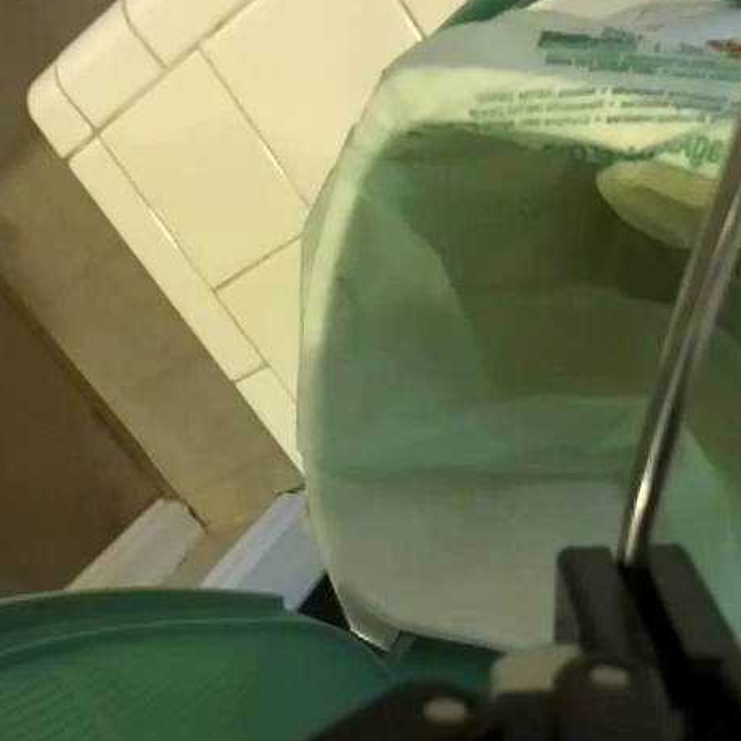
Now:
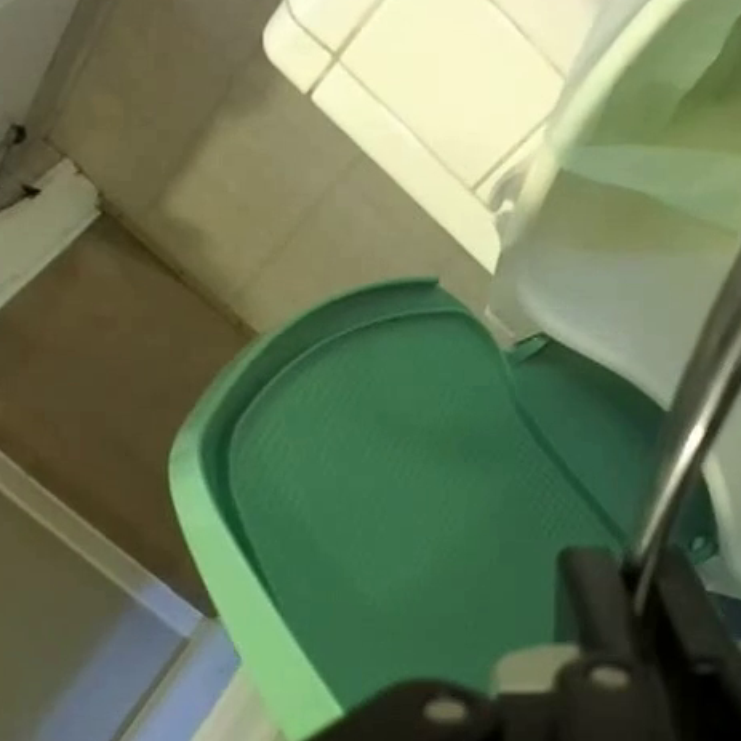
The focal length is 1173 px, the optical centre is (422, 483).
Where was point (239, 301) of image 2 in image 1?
[43, 308]
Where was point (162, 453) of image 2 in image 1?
out of view
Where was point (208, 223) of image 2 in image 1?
[27, 224]
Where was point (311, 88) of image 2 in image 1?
[68, 157]
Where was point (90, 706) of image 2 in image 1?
out of view
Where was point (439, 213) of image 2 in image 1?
[179, 305]
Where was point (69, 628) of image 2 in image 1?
out of view
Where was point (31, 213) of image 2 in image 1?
out of view
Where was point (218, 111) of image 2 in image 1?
hidden
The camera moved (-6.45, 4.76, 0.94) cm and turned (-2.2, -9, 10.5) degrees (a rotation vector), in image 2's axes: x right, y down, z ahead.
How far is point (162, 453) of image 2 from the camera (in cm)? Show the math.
Same point in image 1: out of view, so can't triangulate
Estimated depth ≈ 294.2 cm
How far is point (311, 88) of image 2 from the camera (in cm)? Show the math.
Same point in image 1: (68, 157)
Lens distortion: small
With the camera's turn undone = (68, 157) rotated by (2.2, 9, -10.5) degrees = (203, 173)
Parallax in x = 203 − 311 = -108 px
Pixels from centre = 203 − 422 = -219 px
Depth = (focal length × move right − pixels from centre × move ahead) ÷ parallax = (1173 × (-6.45) − (-219) × 0.94) ÷ (-108) = (-7565.85 − (-205.86)) ÷ (-108) = -7359.99 ÷ (-108) = 68.1 cm
